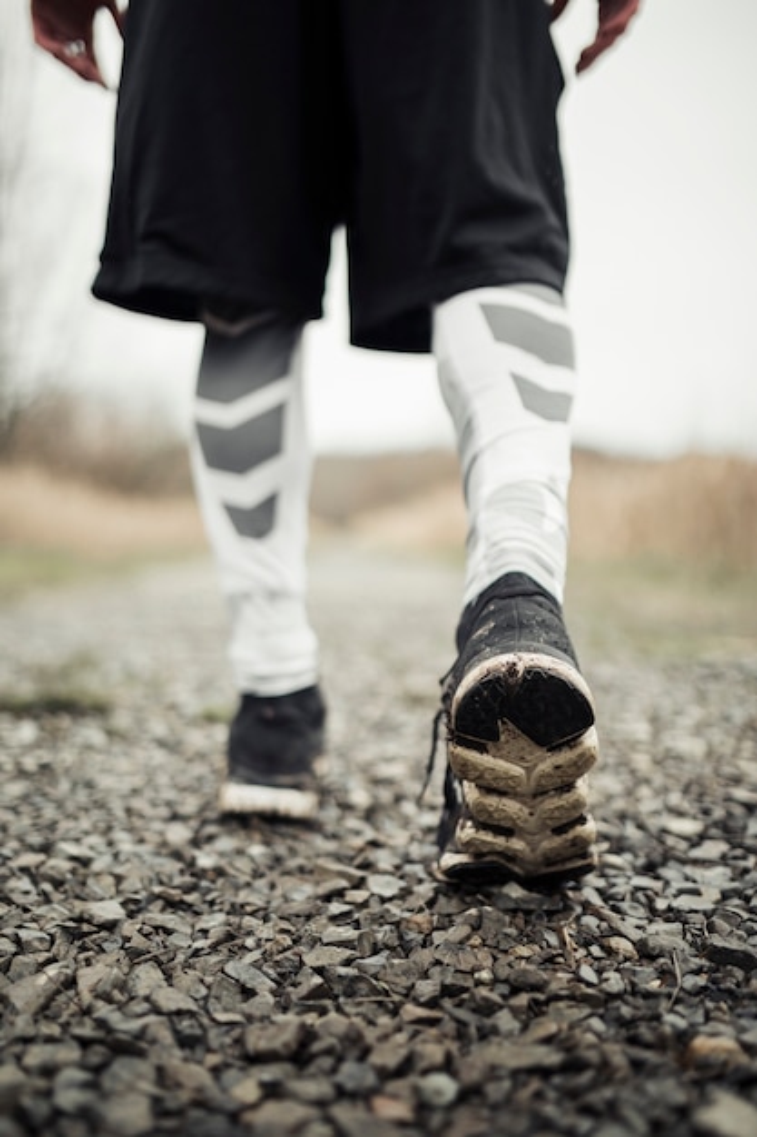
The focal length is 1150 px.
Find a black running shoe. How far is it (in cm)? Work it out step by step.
Position in the image: (518, 743)
Edge pixels: (514, 573), (518, 878)
Size in pixels = √((518 − 514)² + (878 − 573)²) = 305 px
Real size ≈ 20.5 cm
Distance = focal length × real size ÷ size in pixels = 1150 × 20.5 ÷ 305 = 77.3 cm
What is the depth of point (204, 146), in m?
0.94
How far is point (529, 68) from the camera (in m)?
0.88
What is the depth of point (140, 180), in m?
0.94
